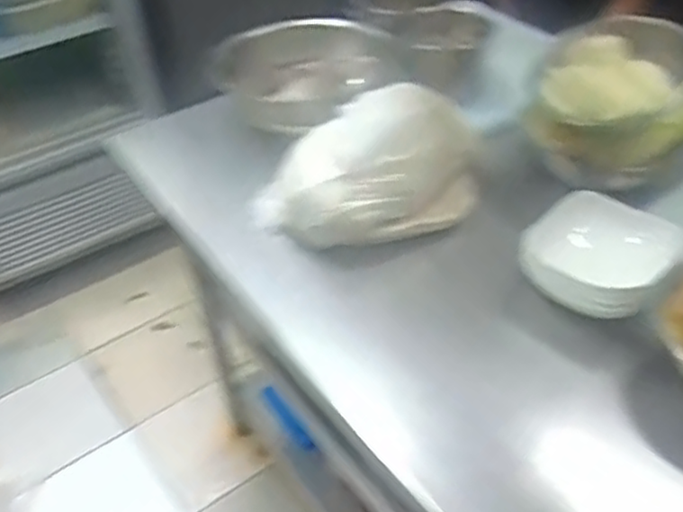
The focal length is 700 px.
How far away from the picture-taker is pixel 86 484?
1601mm

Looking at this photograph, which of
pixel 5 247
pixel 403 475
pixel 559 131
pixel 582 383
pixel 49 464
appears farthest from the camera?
pixel 5 247

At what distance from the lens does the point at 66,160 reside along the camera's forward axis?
1730 millimetres

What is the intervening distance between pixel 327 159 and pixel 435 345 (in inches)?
12.12

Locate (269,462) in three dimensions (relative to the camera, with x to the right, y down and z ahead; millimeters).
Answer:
(-154, 442, 1502)

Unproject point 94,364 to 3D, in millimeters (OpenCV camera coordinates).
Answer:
(-658, 291, 1883)

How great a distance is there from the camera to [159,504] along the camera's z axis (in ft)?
5.13

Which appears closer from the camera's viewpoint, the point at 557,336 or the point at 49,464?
the point at 557,336

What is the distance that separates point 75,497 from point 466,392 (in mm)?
1157

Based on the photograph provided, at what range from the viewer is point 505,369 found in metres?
0.79

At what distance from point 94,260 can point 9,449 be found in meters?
0.53

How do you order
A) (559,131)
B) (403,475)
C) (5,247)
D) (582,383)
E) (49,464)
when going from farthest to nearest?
(5,247) > (49,464) > (559,131) > (582,383) > (403,475)

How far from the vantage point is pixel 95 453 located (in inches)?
65.00

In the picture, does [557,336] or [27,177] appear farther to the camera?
[27,177]

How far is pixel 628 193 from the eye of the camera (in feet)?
3.12

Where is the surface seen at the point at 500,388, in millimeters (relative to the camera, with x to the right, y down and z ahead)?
(177, 147, 782)

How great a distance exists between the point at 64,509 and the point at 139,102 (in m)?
1.09

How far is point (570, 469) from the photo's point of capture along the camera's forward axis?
0.72 metres

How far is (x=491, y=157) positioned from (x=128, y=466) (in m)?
1.15

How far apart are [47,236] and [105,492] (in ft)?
2.26

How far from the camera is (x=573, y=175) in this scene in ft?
3.11

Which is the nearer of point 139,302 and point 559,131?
point 559,131

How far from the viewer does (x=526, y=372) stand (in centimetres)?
77.8
